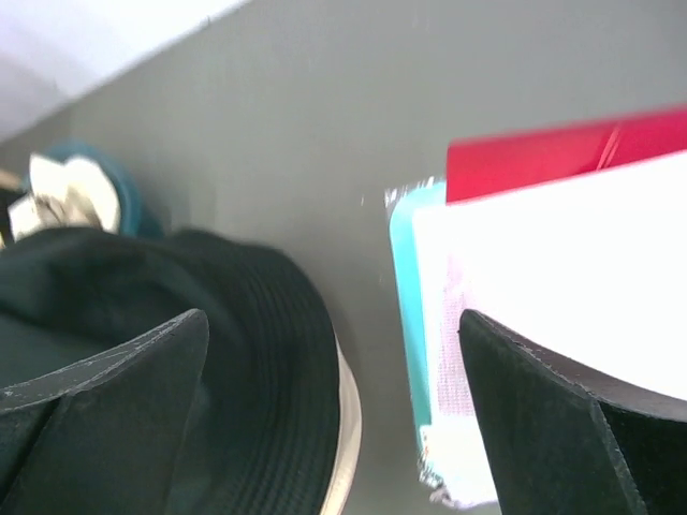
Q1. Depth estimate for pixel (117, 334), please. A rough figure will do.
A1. about 209 millimetres

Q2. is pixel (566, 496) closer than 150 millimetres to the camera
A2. yes

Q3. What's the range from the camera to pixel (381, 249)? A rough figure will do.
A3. about 401 millimetres

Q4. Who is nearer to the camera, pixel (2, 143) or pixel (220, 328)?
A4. pixel (220, 328)

